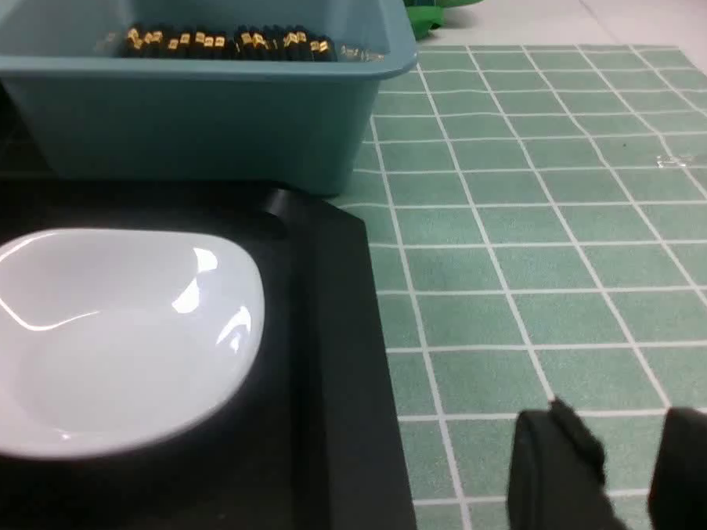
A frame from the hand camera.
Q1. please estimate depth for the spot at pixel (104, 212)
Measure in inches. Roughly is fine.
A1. 15 in

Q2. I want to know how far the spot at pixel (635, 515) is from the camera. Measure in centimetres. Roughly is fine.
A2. 27 cm

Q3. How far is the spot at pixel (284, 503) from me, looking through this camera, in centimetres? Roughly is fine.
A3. 26 cm

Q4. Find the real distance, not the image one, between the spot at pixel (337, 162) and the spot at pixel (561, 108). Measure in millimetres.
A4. 227 mm

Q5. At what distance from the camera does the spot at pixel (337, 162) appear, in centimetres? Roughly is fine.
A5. 41 cm

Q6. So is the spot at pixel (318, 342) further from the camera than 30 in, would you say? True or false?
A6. false

